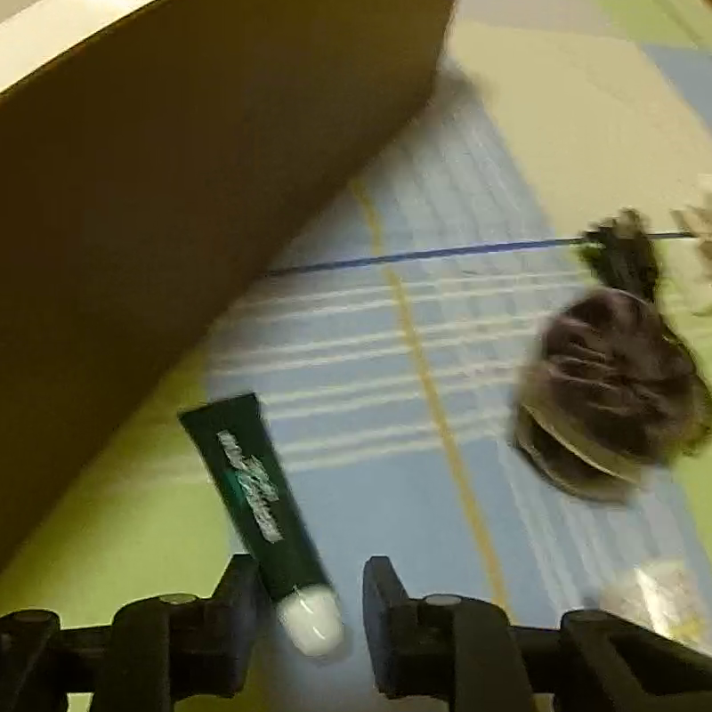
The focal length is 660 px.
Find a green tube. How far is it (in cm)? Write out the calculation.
Pixel: (230, 434)
Edges: (242, 539), (299, 511)
Span in pixels = sqrt((299 - 242)**2 + (539 - 511)**2) = 64 px
Real span ~ 1.8 cm
Depth = focal length * real span / span in pixels = 660 * 1.8 / 64 = 18.6 cm
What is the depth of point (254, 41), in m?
0.140
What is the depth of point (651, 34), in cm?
36.3
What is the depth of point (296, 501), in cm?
18.6
